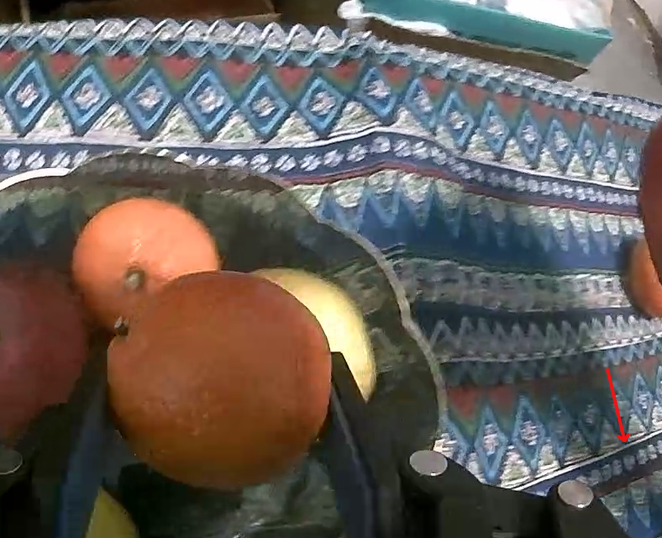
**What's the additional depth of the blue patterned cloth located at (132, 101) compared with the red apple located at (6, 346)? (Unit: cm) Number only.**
10.9

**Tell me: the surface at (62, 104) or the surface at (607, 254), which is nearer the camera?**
surface at (62, 104)

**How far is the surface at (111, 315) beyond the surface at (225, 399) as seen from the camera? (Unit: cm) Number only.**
10.8

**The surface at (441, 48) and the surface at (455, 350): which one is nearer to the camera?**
surface at (455, 350)

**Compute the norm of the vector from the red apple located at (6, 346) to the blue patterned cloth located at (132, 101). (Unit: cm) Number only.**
16.8

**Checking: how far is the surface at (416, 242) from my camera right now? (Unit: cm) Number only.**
27.2

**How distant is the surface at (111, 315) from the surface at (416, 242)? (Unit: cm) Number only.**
15.7

